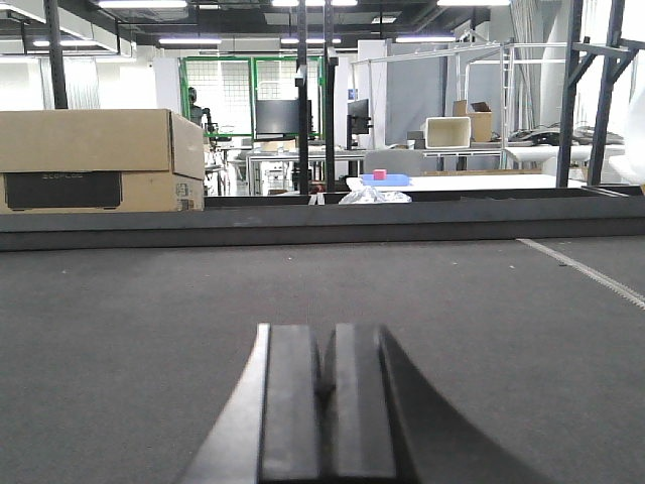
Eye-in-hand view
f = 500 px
What is the true 3D distance from the spot at pixel (557, 317) to the spot at pixel (355, 366), in centimetres? Digits only.
Answer:
62.6
Depth check: which is nearer the camera, the spot at pixel (440, 458) or the spot at pixel (621, 206)?
Answer:
spot at pixel (440, 458)
Looking at this photo, what's the depth of the spot at pixel (89, 131), in centimetres? Digits only.
Answer:
104.3
Guess how far the spot at pixel (355, 366) is from the lens. Report lengths in centimetres. Digits only.
Answer:
9.6
